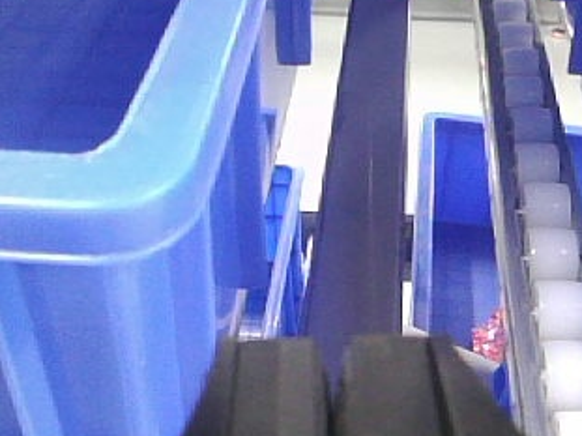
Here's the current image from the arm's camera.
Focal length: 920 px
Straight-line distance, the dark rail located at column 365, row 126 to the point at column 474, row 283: 70.9cm.
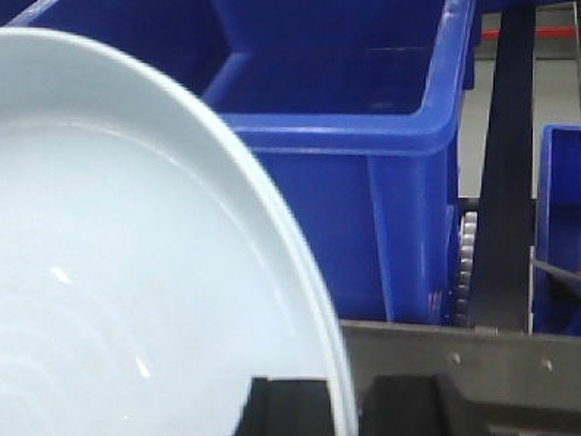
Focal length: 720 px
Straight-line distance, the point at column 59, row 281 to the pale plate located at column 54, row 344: 1.4cm.
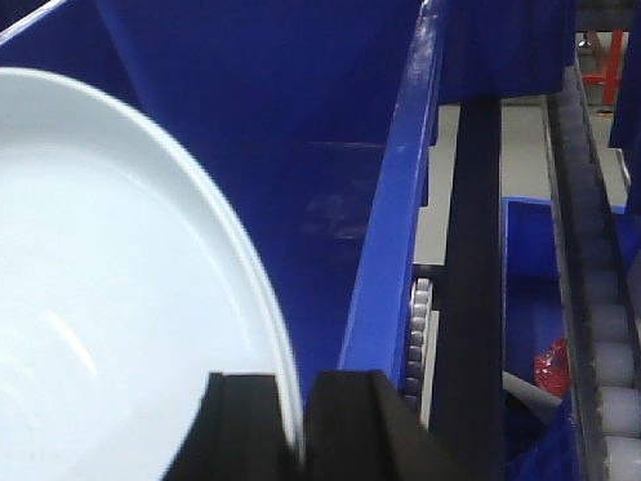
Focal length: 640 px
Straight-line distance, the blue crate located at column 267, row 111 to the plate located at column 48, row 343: 50.5cm.
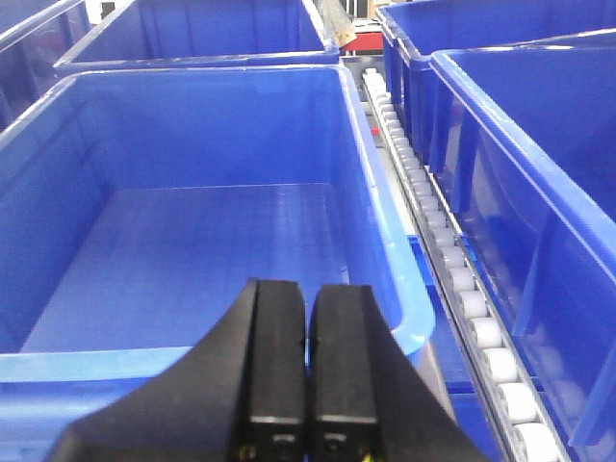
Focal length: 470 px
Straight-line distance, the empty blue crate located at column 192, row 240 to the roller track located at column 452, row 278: 28.0cm.
